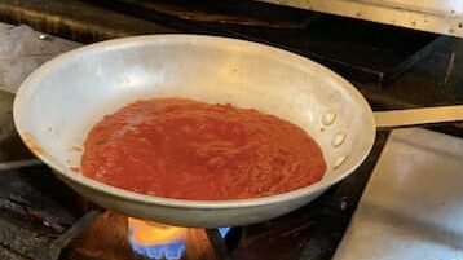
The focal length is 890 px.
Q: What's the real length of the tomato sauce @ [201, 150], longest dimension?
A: about 171 mm
